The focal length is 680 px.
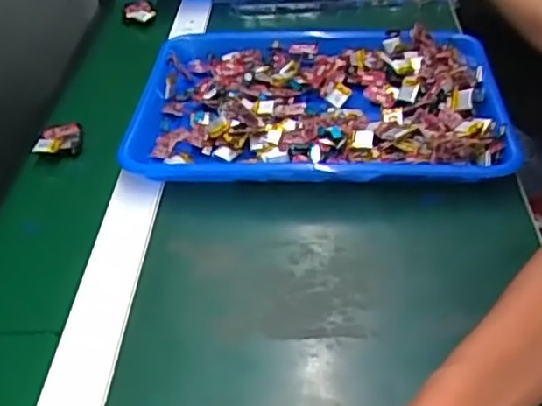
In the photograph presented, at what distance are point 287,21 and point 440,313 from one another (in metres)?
0.471

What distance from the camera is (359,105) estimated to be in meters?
0.639

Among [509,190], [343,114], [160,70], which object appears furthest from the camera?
[160,70]

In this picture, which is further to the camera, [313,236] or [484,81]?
[484,81]

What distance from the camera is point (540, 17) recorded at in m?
0.848

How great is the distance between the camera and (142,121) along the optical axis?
2.046ft

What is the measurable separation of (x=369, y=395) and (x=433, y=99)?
0.312 m

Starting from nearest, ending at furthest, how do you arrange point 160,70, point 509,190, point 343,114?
point 509,190, point 343,114, point 160,70

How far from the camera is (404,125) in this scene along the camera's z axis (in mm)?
590

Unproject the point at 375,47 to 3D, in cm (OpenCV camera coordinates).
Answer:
(10.9, -16.3, 71.0)

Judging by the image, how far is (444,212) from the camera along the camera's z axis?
1.763 feet

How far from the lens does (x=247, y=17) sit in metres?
0.842

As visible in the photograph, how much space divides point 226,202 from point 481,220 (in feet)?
0.692

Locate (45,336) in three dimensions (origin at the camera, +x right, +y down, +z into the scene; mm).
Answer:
(-153, 90, 463)

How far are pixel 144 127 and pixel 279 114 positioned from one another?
12.7 cm

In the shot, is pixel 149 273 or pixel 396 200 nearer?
pixel 149 273

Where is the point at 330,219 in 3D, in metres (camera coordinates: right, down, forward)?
(0.049, 0.013, 0.558)

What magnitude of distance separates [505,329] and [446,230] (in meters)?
0.156

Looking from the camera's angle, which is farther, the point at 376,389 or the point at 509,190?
the point at 509,190

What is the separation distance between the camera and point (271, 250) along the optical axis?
520 mm

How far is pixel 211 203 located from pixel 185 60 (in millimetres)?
196

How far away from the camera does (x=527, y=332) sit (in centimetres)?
36.8

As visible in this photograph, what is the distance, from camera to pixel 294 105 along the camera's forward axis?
0.651 metres
